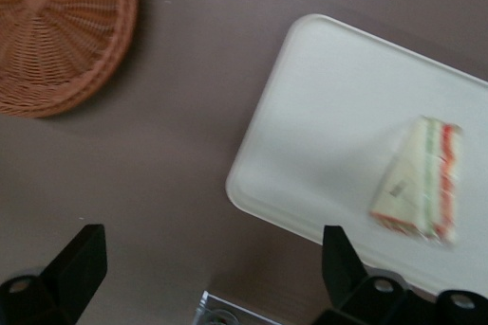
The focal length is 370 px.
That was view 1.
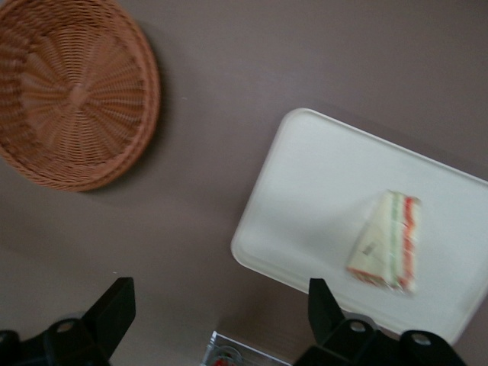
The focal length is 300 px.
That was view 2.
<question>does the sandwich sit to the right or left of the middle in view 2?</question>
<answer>right</answer>
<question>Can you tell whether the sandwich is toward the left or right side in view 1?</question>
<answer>right</answer>
